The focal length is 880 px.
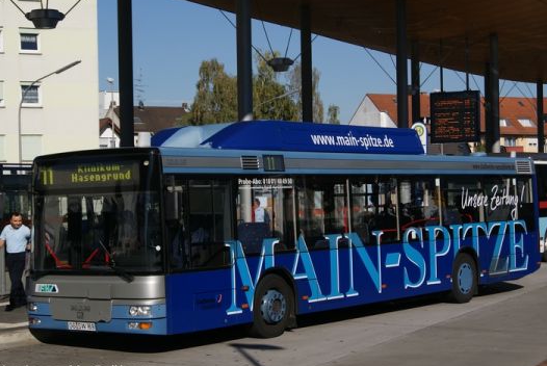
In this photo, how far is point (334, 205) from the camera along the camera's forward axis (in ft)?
44.9

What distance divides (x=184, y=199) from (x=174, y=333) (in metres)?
1.70

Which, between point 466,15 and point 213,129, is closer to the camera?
point 213,129

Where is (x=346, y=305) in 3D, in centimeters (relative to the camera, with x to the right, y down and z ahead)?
(116, 193, 1384)

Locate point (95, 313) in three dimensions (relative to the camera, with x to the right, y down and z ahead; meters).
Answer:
(-2.23, 1.63, 10.98)

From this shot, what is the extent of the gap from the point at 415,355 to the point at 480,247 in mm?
6793

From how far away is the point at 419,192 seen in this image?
50.7 ft

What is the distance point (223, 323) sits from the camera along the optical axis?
11.6 m

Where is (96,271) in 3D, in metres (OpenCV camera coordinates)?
(-2.22, 1.12, 11.02)

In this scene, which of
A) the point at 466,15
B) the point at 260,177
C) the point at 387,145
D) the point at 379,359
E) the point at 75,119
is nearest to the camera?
the point at 379,359

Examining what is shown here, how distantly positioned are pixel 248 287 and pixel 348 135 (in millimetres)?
3743

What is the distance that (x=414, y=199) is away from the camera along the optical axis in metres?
15.3

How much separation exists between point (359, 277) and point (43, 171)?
5295 millimetres

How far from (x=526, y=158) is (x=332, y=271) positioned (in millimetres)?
7154

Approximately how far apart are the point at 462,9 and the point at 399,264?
16.2 meters

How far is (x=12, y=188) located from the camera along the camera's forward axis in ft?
86.3

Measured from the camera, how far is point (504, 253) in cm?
1769

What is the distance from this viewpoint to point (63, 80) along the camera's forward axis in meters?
53.9

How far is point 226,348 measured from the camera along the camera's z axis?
11.7 metres

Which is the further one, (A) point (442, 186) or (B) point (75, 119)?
(B) point (75, 119)

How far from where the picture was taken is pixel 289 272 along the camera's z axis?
12759 mm

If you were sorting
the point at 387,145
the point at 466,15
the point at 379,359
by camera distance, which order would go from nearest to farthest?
the point at 379,359
the point at 387,145
the point at 466,15

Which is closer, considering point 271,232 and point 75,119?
point 271,232
